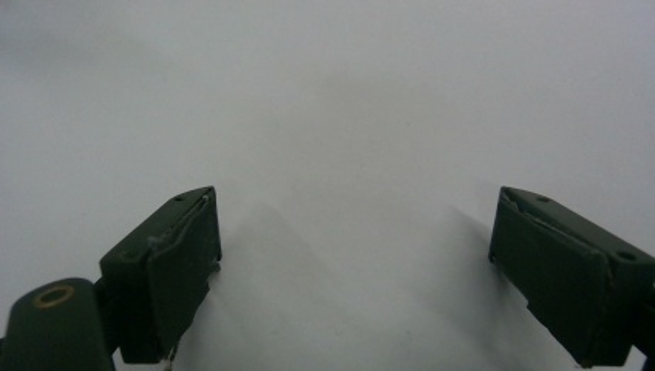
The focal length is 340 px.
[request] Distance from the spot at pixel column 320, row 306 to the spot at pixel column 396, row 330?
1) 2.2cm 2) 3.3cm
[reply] 1
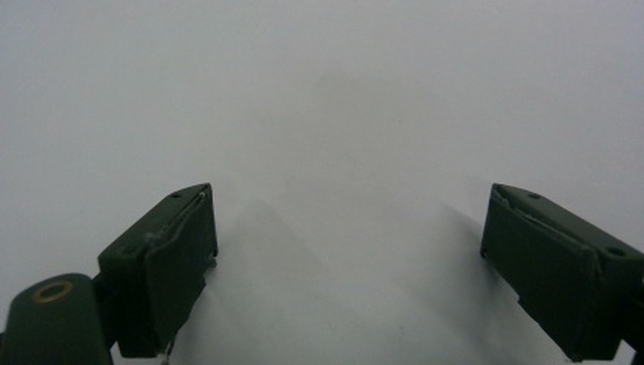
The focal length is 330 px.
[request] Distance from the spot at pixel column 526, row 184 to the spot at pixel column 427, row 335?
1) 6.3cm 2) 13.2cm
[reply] 1
